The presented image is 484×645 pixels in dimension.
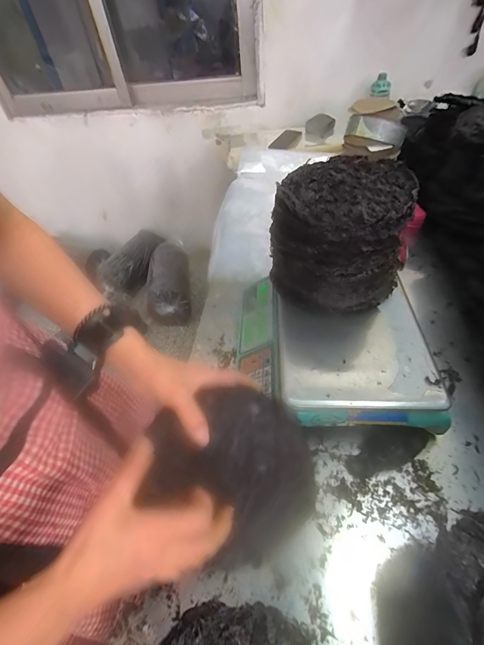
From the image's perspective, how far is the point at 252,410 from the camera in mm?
326

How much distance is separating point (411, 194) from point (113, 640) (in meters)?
0.685

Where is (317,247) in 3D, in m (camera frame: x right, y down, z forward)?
(0.109, -0.108, 0.458)

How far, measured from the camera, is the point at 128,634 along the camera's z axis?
1.255 feet

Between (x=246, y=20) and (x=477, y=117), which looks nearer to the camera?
(x=477, y=117)

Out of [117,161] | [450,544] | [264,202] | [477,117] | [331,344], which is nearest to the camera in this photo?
[450,544]

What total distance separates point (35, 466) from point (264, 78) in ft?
4.796

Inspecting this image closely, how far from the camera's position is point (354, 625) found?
37.0 cm

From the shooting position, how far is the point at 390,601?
1.255 feet

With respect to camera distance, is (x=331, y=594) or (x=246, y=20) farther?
(x=246, y=20)

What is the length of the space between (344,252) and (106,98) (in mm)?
1491

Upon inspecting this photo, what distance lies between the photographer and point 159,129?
1.410 metres

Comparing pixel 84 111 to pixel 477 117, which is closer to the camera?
pixel 477 117

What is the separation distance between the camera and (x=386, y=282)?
52.6cm

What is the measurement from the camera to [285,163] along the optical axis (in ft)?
3.696

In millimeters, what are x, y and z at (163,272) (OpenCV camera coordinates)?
(-413, -260, 1658)

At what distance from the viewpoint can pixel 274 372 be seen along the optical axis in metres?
0.518

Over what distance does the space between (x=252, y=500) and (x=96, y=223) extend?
5.861 ft

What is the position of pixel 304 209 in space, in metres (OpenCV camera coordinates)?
(0.090, -0.162, 0.455)

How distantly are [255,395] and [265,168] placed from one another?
3.326ft

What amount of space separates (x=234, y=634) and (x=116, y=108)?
1769mm

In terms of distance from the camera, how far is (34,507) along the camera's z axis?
1.002 feet

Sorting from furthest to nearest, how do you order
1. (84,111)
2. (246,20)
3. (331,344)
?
(84,111)
(246,20)
(331,344)
